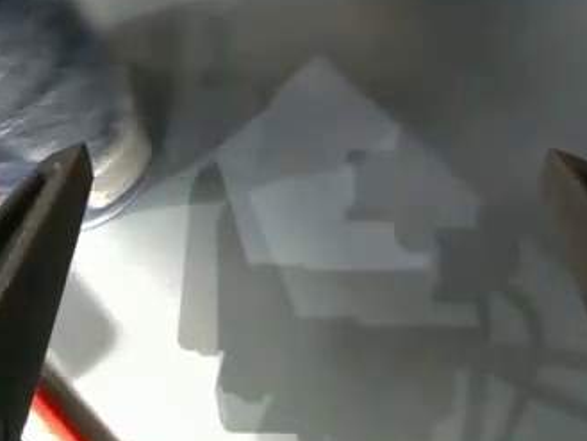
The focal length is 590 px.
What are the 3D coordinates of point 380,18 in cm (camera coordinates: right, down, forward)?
(3.5, -8.2, 23.2)

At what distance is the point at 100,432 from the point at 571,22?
0.778ft

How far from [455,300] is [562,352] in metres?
0.04

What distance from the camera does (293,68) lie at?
225mm

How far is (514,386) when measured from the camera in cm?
20.7

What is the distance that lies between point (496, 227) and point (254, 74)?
108mm

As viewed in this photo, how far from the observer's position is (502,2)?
23.7cm

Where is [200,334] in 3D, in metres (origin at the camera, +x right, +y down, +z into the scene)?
(-0.032, 0.039, 0.203)

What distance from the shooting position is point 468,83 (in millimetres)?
229

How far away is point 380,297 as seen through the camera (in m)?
0.21

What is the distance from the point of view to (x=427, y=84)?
8.95 inches

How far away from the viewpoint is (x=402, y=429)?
0.20 meters

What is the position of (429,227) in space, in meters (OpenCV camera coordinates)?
(0.050, 0.002, 0.216)

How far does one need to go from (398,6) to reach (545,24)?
60mm

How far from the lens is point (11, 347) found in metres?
0.09

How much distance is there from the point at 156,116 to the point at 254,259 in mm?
66

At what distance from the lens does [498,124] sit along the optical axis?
0.742 ft

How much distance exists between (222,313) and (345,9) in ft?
0.42

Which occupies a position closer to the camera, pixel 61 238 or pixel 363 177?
pixel 61 238

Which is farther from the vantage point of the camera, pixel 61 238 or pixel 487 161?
pixel 487 161

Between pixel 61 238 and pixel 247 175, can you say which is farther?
pixel 247 175
